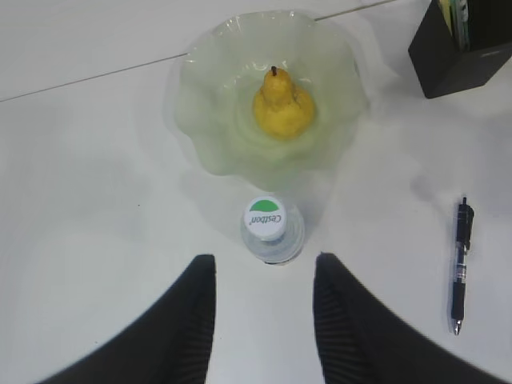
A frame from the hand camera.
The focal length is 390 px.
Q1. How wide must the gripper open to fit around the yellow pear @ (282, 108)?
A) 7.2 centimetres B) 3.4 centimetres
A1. A) 7.2 centimetres

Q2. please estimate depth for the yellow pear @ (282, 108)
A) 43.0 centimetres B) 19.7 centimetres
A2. A) 43.0 centimetres

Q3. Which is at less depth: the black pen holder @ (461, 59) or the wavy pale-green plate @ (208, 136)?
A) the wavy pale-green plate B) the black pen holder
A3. B) the black pen holder

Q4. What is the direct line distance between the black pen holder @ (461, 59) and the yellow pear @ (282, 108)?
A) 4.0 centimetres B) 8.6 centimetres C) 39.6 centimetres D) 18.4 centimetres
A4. D) 18.4 centimetres

